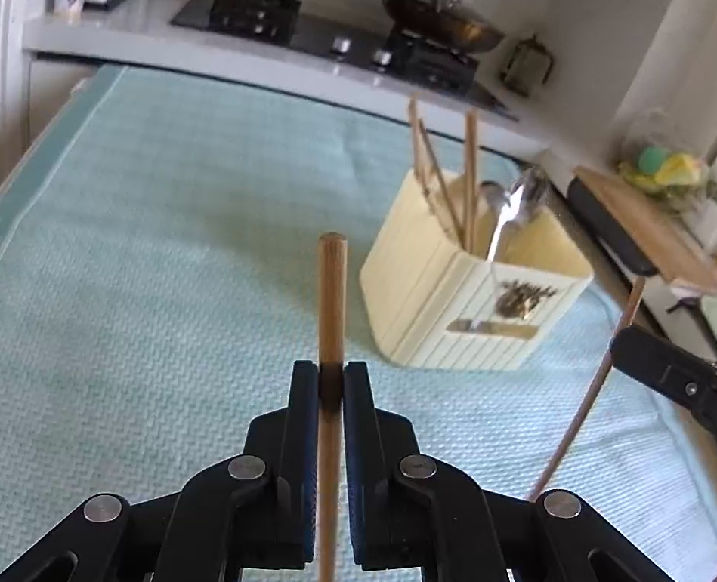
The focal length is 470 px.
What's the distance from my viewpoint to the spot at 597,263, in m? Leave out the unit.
0.702
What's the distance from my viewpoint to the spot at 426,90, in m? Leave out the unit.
0.840
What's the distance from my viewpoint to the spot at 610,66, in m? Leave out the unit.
0.952
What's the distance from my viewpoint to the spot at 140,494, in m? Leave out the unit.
0.234
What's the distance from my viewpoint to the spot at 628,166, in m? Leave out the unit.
0.965
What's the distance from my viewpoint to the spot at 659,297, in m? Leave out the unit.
0.600
